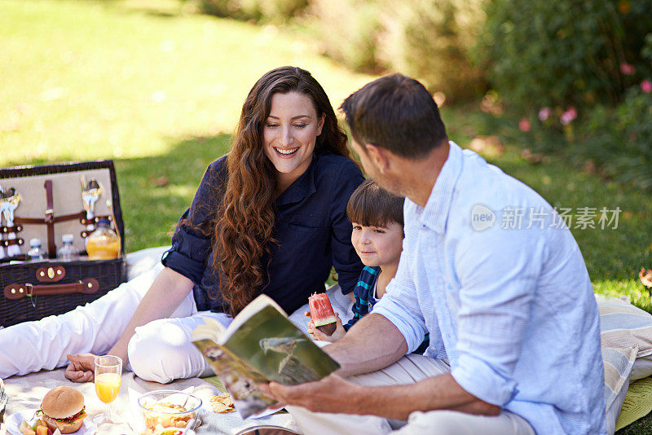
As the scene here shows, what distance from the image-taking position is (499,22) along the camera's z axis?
8500 millimetres

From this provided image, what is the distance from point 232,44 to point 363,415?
466 inches

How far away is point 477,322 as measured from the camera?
6.89 feet

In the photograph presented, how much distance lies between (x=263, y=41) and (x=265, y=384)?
479 inches

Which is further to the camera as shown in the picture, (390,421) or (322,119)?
(322,119)

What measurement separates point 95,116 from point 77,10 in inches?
267

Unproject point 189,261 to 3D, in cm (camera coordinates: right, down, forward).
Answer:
(-75, 24, 365)

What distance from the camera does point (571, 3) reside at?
294 inches

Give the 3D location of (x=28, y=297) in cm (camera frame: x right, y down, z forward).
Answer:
(-180, 49, 402)

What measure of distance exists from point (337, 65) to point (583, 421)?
35.5 feet

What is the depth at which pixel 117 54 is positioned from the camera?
12195mm

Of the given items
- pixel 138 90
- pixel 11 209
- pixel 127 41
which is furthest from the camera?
pixel 127 41

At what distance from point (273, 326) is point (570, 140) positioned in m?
6.71

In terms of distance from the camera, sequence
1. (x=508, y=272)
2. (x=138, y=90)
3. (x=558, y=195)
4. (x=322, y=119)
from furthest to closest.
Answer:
(x=138, y=90), (x=558, y=195), (x=322, y=119), (x=508, y=272)

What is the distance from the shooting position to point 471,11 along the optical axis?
9.64 meters

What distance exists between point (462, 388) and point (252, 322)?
715 mm

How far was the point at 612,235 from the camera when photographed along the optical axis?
5.51 metres

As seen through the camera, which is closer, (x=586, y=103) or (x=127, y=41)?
(x=586, y=103)

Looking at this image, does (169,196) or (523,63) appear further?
(523,63)

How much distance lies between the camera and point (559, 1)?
7488 mm

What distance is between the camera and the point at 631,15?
744 centimetres

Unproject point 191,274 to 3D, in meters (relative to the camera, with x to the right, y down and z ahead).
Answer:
(-0.75, 0.31, 3.67)

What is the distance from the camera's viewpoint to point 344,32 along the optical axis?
481 inches
